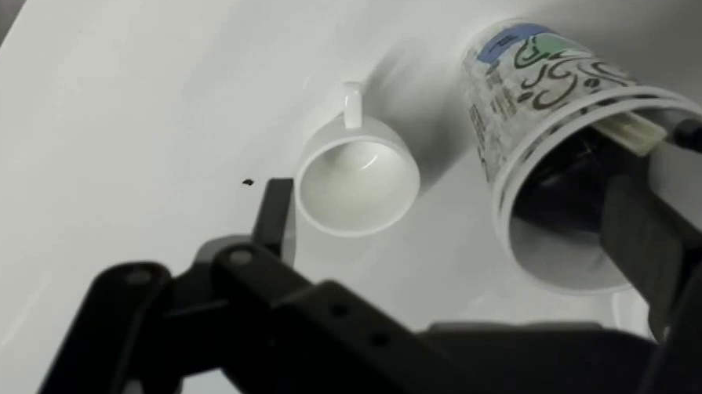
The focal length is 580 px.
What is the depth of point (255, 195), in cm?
34.8
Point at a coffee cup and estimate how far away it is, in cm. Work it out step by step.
Pixel: (356, 183)
Endpoints: (310, 138), (412, 204)
Span in pixels = sqrt((412 - 310)^2 + (204 - 138)^2) = 121 px
True span: about 6.3 cm
Distance from the camera = focal length * true span / span in pixels = 580 * 6.3 / 121 = 30.2 cm
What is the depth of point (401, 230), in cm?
37.0
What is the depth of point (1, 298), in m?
0.375
